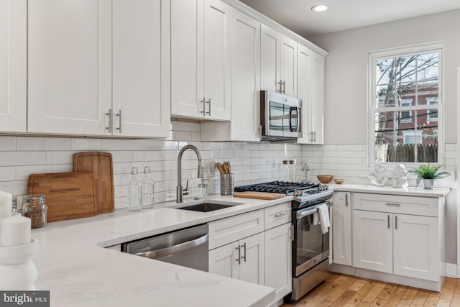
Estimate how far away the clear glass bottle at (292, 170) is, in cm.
432.8
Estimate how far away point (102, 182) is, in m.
2.26
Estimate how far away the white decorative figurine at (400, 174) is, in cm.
388.9
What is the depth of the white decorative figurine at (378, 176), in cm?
402.3
